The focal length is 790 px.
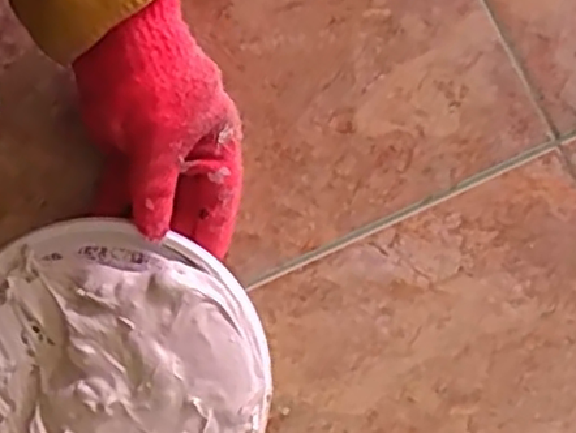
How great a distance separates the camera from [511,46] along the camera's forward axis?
1.603 feet

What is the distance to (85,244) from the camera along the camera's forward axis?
0.424 m

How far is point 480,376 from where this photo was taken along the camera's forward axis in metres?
0.449

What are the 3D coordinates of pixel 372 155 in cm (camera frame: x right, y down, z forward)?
(5.0, -3.5, 47.2)

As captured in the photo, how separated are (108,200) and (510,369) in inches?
9.77

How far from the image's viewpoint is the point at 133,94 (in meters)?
0.394

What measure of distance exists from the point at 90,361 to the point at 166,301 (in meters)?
0.049

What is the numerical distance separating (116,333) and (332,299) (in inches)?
4.88

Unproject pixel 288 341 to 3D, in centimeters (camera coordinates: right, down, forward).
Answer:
(0.1, 7.1, 44.9)

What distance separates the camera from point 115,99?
0.396 m

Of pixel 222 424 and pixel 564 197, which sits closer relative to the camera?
pixel 222 424

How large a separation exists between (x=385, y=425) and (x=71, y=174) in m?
0.230

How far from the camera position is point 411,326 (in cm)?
45.2

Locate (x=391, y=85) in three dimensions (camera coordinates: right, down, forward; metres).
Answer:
(0.062, -0.078, 0.479)

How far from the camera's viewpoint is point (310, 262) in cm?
45.9

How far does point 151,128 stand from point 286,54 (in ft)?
0.392

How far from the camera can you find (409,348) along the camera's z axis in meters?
0.450

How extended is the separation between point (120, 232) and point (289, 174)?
10.5 centimetres

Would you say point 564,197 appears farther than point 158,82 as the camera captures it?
Yes

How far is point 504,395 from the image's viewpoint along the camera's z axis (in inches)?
17.59
